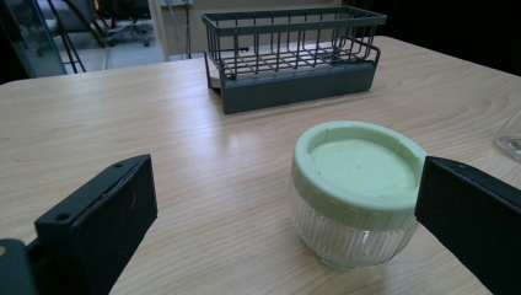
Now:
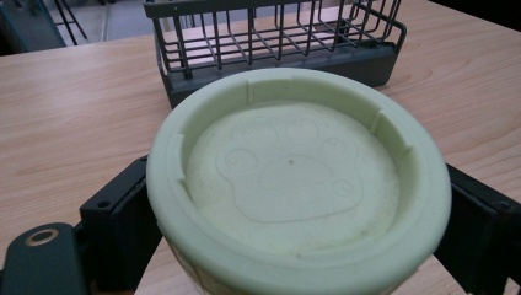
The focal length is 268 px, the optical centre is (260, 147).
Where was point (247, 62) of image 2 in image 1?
[274, 70]
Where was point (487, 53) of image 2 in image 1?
[439, 72]
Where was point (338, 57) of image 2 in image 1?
[335, 69]
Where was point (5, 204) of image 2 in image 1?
[115, 158]
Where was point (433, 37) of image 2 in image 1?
[400, 62]
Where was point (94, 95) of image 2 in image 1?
[153, 97]
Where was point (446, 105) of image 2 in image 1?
[412, 101]
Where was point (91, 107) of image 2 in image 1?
[154, 104]
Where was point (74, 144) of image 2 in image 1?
[150, 125]
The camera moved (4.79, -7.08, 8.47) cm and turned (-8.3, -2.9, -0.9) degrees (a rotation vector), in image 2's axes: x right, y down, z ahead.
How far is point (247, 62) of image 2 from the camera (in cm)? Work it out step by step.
Same point in image 1: (274, 70)
Lens distortion: small
Without the rotation = (274, 70) rotated by (8.3, 2.9, 0.9) degrees = (290, 26)
Parallax in x = 290 - 247 = 43 px
Pixels from centre = 290 - 260 = 30 px
Depth = (focal length * move right - pixels from centre * move ahead) / parallax = (268 * 4.79 - 30 * 8.47) / 43 = (1283.72 - 254.1) / 43 = 1029.62 / 43 = 23.9 cm
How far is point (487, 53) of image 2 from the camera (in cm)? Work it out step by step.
Same point in image 1: (439, 72)
Lens distortion: small
Without the rotation = (439, 72) rotated by (8.3, 2.9, 0.9) degrees = (471, 28)
Parallax in y = 28 - 53 = -25 px
Pixels from centre = 28 - 147 = -119 px
Depth = (focal length * move down - pixels from centre * move ahead) / parallax = (268 * (-7.08) - (-119) * 8.47) / (-25) = (-1897.44 - (-1007.93)) / (-25) = -889.51 / (-25) = 35.6 cm
